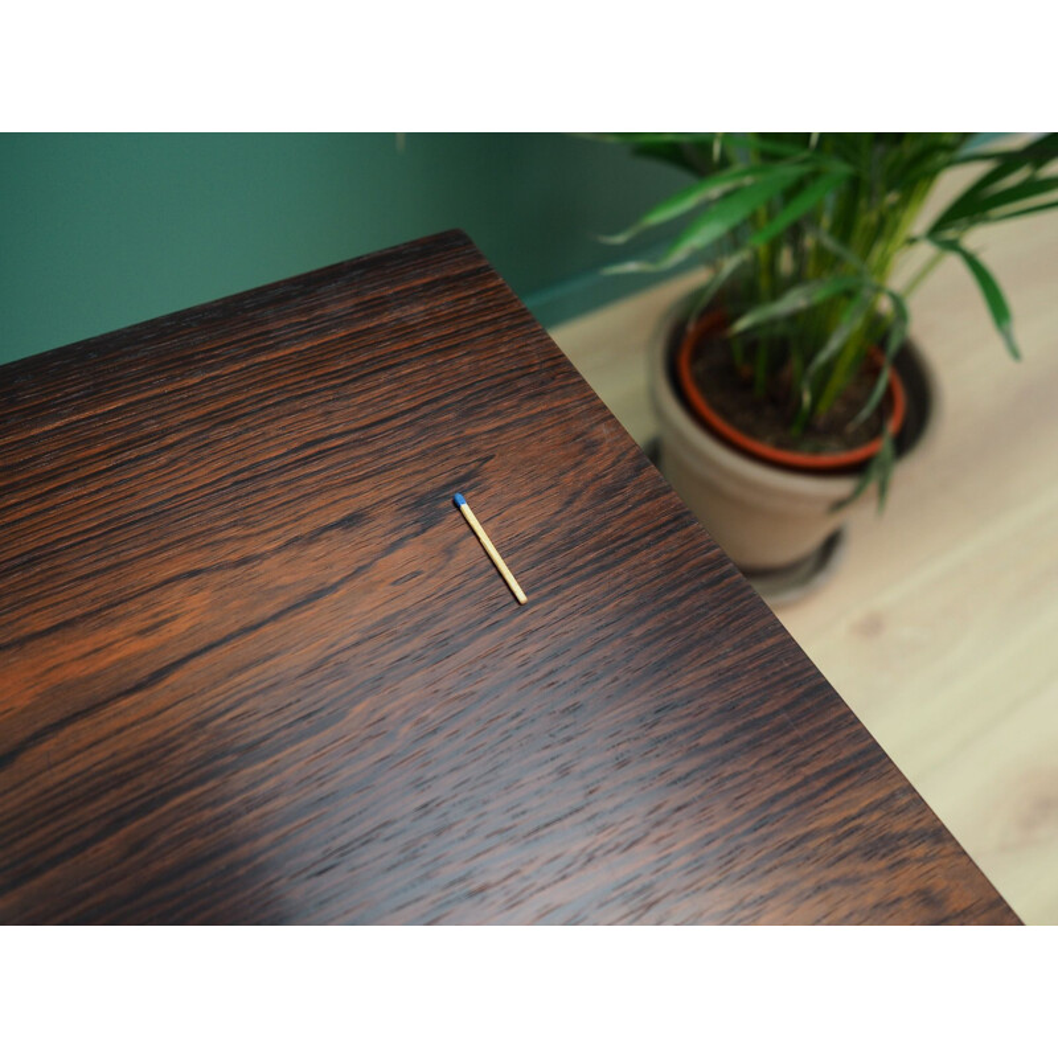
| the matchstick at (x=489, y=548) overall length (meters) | 0.051 |
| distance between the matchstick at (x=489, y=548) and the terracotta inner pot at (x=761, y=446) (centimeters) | 35.7 |
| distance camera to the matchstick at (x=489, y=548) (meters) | 0.546 |
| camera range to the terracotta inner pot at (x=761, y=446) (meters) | 0.860 |
